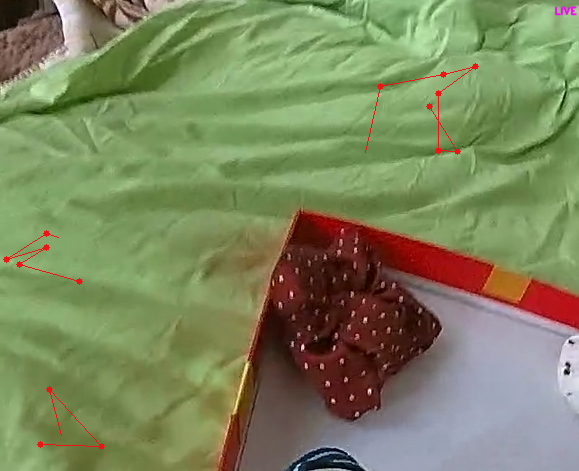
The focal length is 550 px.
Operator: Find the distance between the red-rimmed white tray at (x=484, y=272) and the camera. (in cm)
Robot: In this image, the depth of the red-rimmed white tray at (x=484, y=272) is roughly 30 cm.
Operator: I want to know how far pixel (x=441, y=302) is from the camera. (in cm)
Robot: The z-distance from the camera to pixel (x=441, y=302) is 30 cm.
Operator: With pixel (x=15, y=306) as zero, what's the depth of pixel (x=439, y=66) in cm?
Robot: The front-to-back separation from pixel (x=15, y=306) back to pixel (x=439, y=66) is 26 cm.
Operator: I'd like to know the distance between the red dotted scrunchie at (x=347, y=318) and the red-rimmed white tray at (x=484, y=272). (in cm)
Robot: Going straight from the red dotted scrunchie at (x=347, y=318) to the red-rimmed white tray at (x=484, y=272) covers 11 cm.
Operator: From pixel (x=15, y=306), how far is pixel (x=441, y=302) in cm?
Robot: Measured point to point, pixel (x=15, y=306) and pixel (x=441, y=302) are 22 cm apart.
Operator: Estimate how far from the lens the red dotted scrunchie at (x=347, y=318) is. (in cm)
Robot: The distance from the camera to the red dotted scrunchie at (x=347, y=318) is 23 cm.
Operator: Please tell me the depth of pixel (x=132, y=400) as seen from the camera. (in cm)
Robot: Measured from the camera, pixel (x=132, y=400) is 21 cm away.
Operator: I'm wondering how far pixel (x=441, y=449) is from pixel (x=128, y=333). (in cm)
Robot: The straight-line distance between pixel (x=128, y=333) and pixel (x=441, y=449) is 15 cm.
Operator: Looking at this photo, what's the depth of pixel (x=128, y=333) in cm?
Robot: The estimated depth of pixel (x=128, y=333) from the camera is 24 cm.
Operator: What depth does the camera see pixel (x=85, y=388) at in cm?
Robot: The estimated depth of pixel (x=85, y=388) from the camera is 21 cm.
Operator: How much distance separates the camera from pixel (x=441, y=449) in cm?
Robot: In camera coordinates, pixel (x=441, y=449) has a depth of 22 cm.
